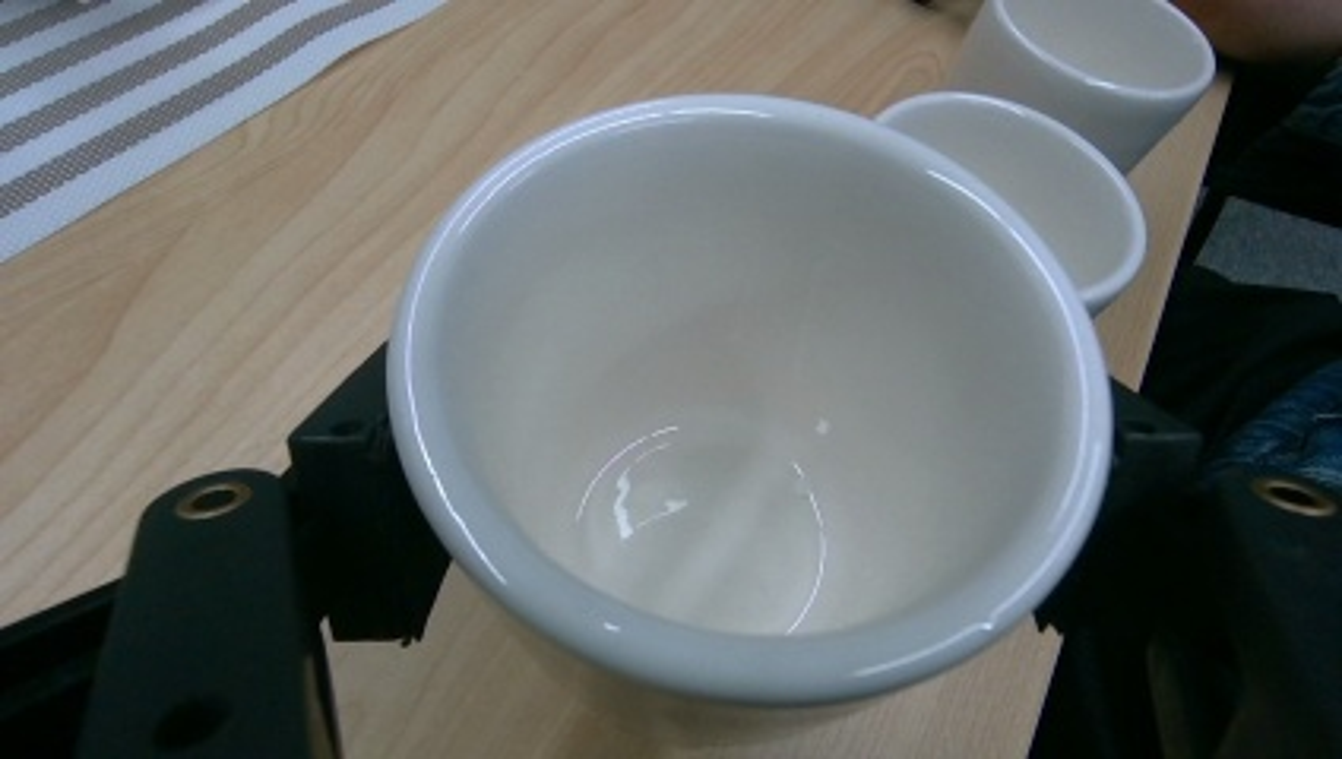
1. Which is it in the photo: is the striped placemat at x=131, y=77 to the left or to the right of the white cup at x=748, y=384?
left
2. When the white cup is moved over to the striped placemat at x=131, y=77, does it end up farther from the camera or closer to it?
farther
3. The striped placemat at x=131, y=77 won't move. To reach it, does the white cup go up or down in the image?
up
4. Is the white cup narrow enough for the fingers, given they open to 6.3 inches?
yes
